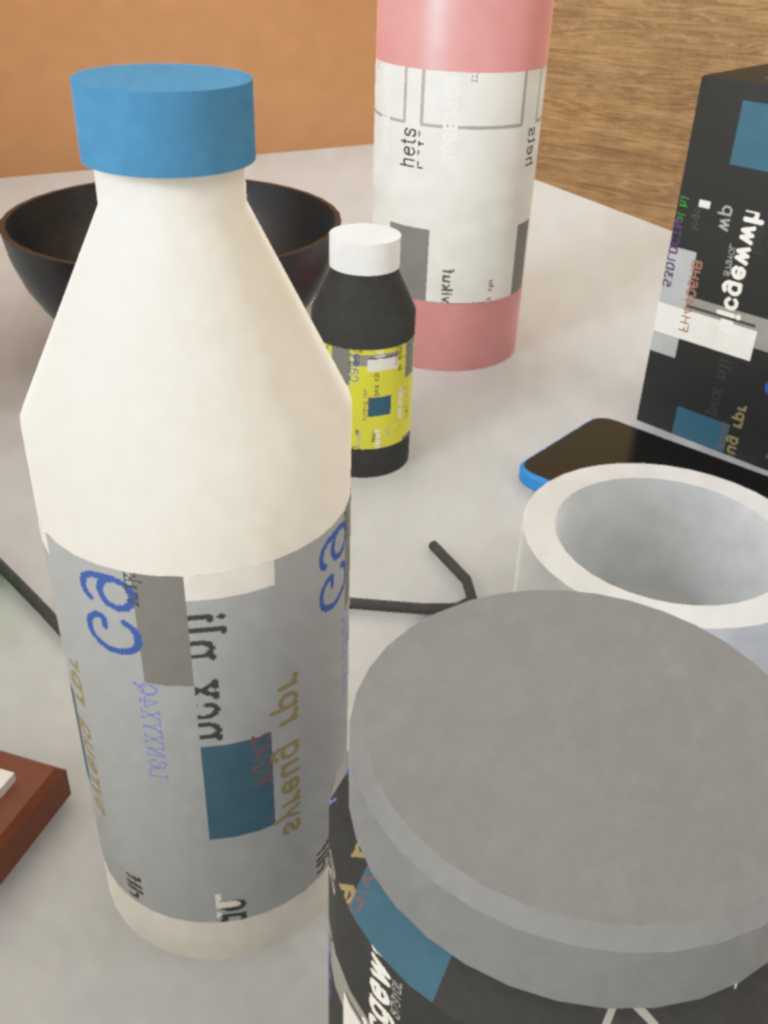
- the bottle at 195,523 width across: 6.1 cm.
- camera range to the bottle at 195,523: 17.2 cm.
